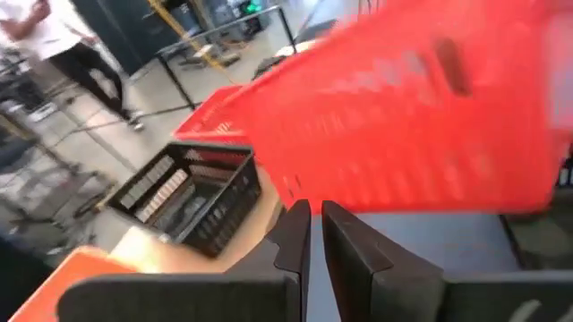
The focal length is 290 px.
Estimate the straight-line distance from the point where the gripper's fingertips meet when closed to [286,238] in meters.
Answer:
0.038

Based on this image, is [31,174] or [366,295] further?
[31,174]

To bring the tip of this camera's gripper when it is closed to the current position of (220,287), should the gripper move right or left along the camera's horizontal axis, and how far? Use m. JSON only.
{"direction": "left", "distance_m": 0.018}

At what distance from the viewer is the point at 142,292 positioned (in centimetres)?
3.5

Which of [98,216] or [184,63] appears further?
[184,63]

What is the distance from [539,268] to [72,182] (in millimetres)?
3436

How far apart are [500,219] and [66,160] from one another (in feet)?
12.275

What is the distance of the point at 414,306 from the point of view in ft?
0.142

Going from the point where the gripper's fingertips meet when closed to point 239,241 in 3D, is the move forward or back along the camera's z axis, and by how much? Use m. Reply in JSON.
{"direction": "forward", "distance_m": 0.164}

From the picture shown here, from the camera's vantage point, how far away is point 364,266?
0.202 ft

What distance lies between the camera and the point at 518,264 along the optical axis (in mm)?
213

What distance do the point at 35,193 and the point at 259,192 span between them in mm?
3587

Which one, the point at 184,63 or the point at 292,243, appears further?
the point at 184,63

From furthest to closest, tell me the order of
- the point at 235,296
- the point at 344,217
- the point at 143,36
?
1. the point at 143,36
2. the point at 344,217
3. the point at 235,296

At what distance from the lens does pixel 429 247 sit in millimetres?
250

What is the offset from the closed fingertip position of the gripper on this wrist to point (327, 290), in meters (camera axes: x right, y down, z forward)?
(0.024, 0.093, 0.147)

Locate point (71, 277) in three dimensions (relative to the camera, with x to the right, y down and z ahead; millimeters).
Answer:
(-192, 100, 253)

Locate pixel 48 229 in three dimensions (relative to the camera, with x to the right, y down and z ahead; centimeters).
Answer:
(-200.7, 54.7, 239.5)

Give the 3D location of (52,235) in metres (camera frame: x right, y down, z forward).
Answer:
(-1.929, 0.585, 2.338)

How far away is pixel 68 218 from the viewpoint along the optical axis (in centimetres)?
246.4

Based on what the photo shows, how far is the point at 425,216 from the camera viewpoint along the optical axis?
27.2 cm

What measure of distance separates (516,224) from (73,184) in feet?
11.024

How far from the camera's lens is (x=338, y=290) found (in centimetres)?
8.3

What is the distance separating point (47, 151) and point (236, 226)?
3203 mm

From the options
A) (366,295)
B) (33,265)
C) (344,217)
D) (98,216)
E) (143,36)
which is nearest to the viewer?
(366,295)

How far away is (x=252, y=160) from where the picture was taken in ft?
0.930

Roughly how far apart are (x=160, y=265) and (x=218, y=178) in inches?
4.68
